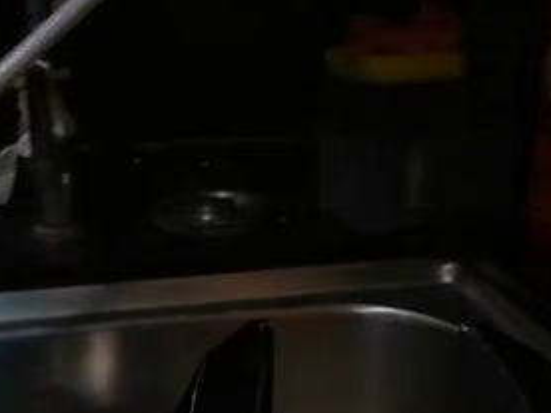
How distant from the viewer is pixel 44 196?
510 millimetres

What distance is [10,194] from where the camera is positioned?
1.784 ft

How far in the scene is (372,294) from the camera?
516 millimetres

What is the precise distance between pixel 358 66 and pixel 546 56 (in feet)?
0.382

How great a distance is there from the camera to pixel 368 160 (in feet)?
1.748

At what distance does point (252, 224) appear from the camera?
55.0cm

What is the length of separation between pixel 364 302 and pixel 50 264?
0.197 metres

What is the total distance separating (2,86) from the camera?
0.387m

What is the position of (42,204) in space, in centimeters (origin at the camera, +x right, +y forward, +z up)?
(-14.7, 51.5, 0.1)

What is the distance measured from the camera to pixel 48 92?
0.476 meters

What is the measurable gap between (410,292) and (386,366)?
5.1 centimetres

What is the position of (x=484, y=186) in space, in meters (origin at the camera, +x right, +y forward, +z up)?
(0.144, 0.547, 0.013)

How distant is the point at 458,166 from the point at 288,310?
153 millimetres

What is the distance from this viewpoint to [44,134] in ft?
1.567

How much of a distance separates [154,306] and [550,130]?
0.883ft

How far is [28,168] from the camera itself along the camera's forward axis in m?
0.496

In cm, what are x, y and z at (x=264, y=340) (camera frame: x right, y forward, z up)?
(-0.1, 9.9, -1.7)
